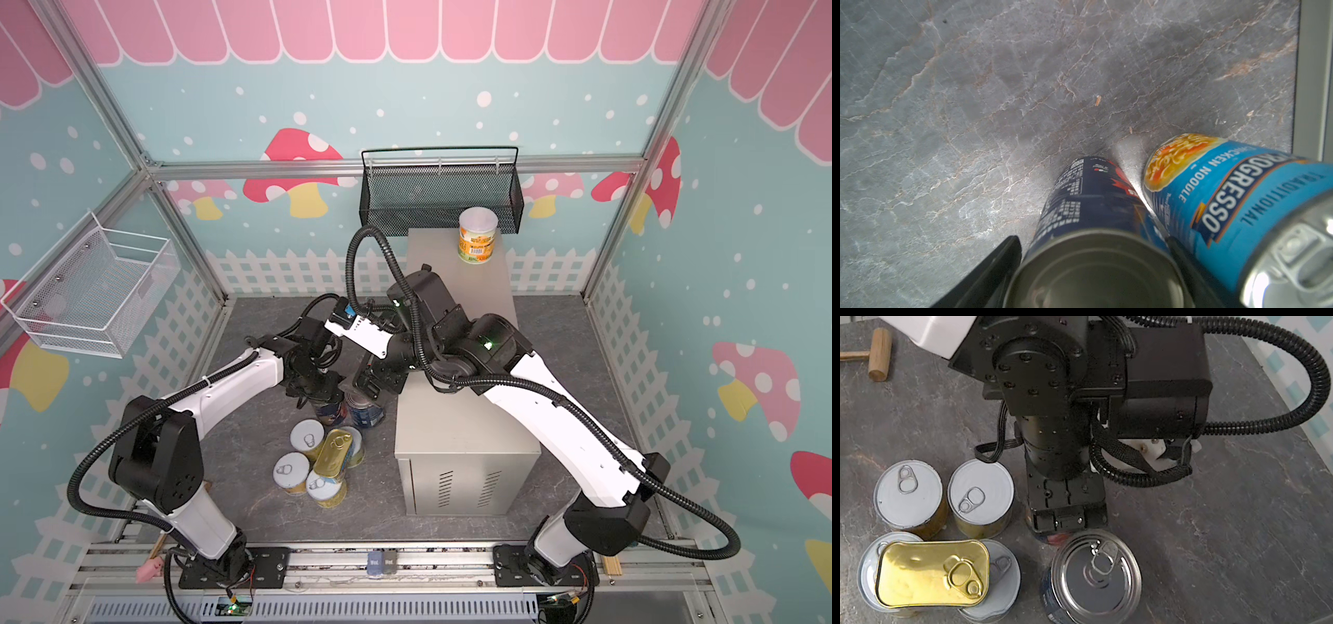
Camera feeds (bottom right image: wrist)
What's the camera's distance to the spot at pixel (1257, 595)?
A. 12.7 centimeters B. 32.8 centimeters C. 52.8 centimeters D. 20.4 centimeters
C. 52.8 centimeters

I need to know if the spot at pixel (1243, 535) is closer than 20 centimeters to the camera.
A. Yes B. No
B. No

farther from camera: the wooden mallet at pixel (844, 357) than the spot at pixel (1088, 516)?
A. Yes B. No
A. Yes

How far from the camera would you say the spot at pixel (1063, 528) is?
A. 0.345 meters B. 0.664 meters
A. 0.345 meters

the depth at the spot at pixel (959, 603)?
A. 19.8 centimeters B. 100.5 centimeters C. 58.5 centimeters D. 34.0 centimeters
D. 34.0 centimeters

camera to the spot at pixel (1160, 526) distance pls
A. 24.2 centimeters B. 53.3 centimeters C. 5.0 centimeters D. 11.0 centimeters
B. 53.3 centimeters

